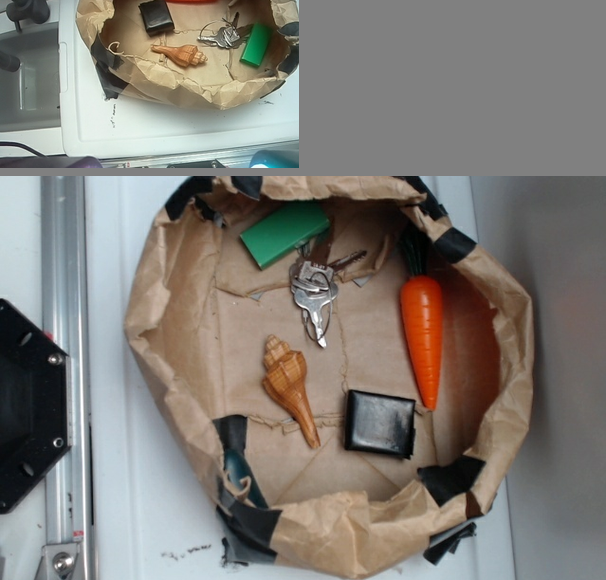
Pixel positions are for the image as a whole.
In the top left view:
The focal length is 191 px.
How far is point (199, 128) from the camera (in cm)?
28.7
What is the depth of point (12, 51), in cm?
33.3
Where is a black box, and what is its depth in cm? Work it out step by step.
Location: (156, 17)
Opposite edges: (151, 1), (161, 32)
Apparent span = √((161 - 151)² + (32 - 1)²) = 33 px
Physical span ≈ 5.0 cm
Distance from the camera = focal length · physical span / apparent span = 191 · 5.0 / 33 = 28.9 cm
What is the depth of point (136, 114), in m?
0.29
